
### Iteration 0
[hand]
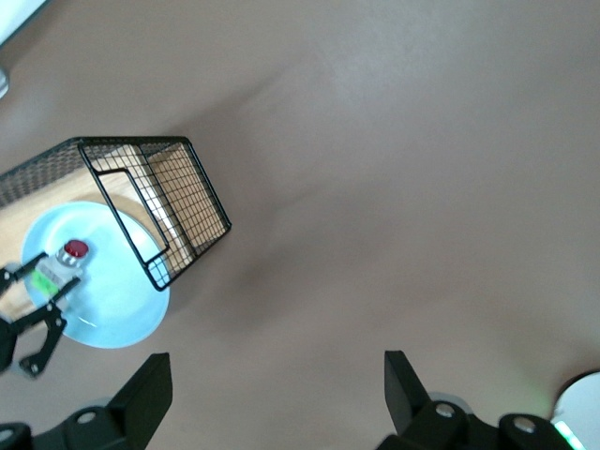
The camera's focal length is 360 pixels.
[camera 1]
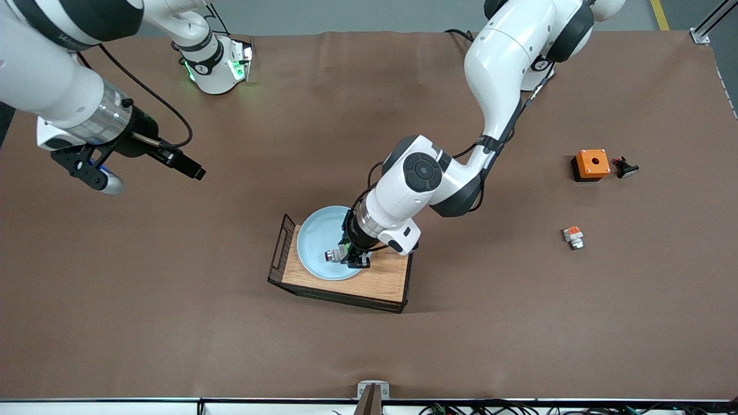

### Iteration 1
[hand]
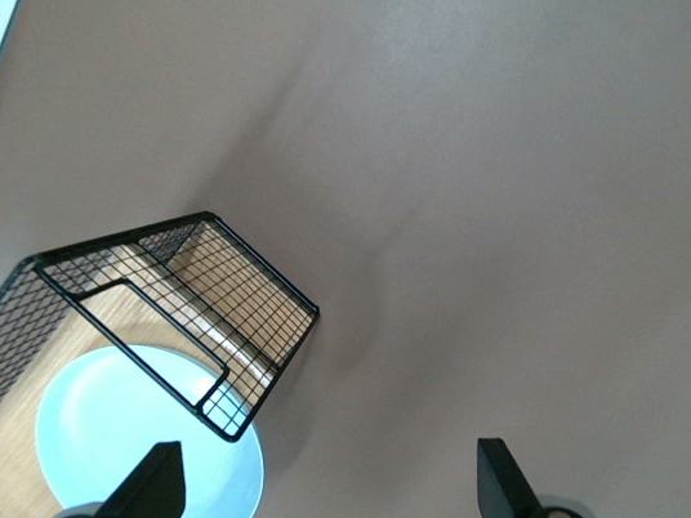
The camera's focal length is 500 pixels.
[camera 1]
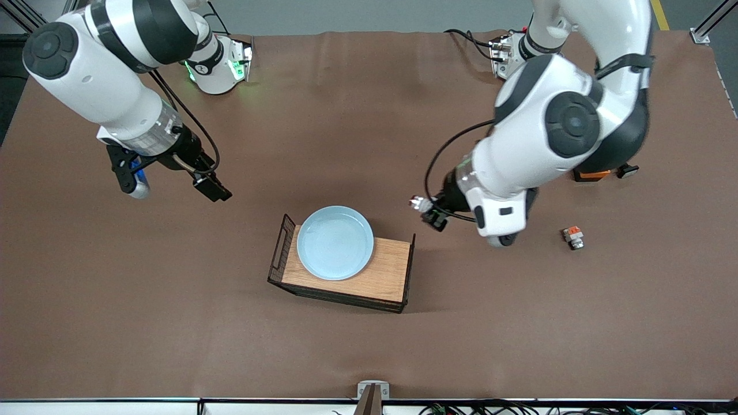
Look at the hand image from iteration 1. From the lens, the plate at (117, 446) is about 40.2 centimetres away.
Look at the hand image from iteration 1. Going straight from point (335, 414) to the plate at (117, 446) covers 22.8 centimetres.
